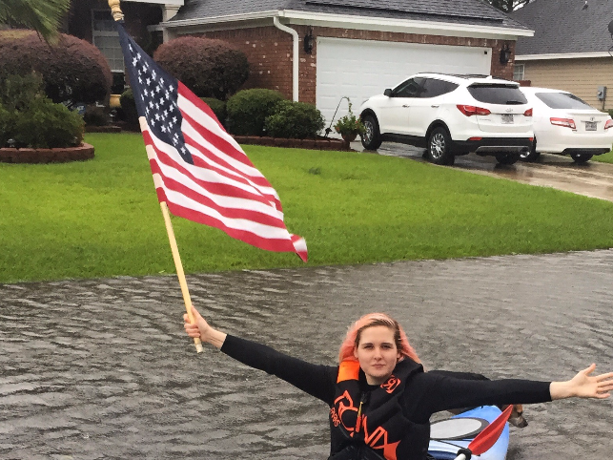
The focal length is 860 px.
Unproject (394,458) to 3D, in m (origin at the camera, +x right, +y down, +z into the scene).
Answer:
(0.35, 0.92, 3.46)

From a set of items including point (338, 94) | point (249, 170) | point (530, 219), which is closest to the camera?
point (249, 170)

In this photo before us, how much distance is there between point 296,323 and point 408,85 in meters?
11.8

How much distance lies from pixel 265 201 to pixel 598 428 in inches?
97.4

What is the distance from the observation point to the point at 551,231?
34.7ft

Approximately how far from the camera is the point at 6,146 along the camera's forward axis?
15.1 meters

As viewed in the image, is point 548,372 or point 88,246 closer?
point 548,372

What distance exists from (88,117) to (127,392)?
16709 mm

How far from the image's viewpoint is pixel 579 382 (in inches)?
125

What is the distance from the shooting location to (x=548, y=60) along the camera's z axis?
1207 inches

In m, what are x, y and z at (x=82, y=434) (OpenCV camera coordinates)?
(-1.22, 1.12, 4.78)

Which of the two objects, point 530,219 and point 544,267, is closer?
point 544,267

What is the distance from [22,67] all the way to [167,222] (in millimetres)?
16547

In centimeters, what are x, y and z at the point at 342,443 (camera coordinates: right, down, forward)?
(15, 88, 354)

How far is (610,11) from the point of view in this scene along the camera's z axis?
99.2ft

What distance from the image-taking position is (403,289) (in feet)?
26.0

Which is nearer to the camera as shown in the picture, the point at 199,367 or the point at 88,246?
the point at 199,367

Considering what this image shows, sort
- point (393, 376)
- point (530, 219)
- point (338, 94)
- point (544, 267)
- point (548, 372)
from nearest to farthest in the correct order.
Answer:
1. point (393, 376)
2. point (548, 372)
3. point (544, 267)
4. point (530, 219)
5. point (338, 94)

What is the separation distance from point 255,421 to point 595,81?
88.1 feet

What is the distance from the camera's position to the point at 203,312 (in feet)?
23.2

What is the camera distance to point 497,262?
9.13m

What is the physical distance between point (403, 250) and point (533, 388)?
244 inches

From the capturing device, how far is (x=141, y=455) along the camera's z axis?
455 centimetres
